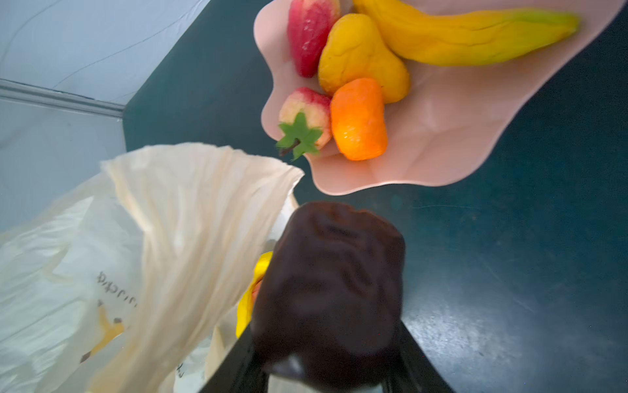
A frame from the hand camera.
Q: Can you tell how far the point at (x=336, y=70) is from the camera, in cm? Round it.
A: Estimated at 18cm.
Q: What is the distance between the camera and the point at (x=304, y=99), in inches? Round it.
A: Roughly 7in from the viewpoint.
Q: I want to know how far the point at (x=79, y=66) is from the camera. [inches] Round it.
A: Somewhere near 20in.
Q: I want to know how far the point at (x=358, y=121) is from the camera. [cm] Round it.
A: Estimated at 16cm.
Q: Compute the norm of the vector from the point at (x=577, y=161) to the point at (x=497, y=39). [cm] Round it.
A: About 10cm.
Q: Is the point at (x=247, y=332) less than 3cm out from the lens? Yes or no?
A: No
